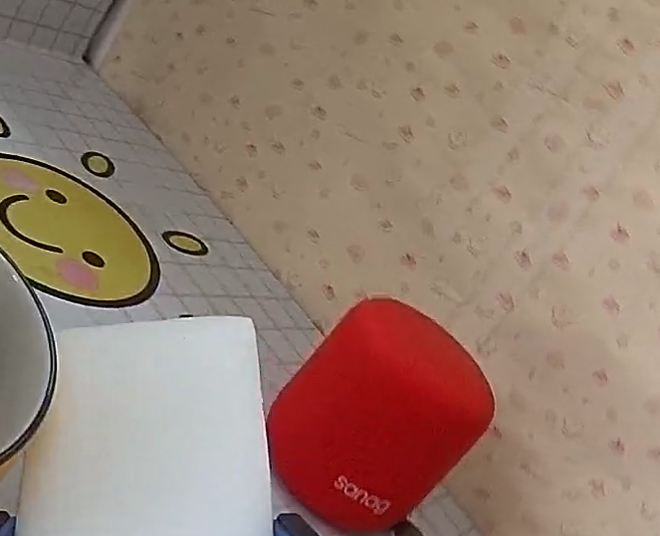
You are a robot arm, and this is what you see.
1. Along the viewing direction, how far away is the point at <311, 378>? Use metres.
roughly 0.307 metres
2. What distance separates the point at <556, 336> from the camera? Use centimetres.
roughly 37.3 centimetres
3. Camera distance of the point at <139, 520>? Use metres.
roughly 0.129 metres
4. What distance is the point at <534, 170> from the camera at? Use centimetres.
roughly 38.3 centimetres
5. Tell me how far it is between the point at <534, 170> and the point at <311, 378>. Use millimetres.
roughly 171 millimetres
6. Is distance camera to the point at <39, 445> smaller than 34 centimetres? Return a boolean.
true
